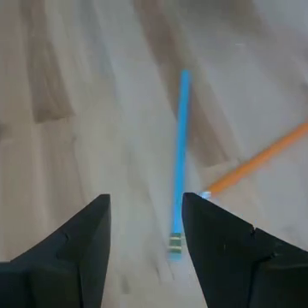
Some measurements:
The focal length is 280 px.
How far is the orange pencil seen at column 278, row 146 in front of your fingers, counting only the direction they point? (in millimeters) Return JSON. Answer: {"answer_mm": 127}
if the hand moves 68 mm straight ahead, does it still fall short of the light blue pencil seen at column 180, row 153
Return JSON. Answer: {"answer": true}
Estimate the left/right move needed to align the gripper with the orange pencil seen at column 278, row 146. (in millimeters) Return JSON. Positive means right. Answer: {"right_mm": 123}
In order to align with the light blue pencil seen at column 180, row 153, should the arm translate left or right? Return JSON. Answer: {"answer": "right"}
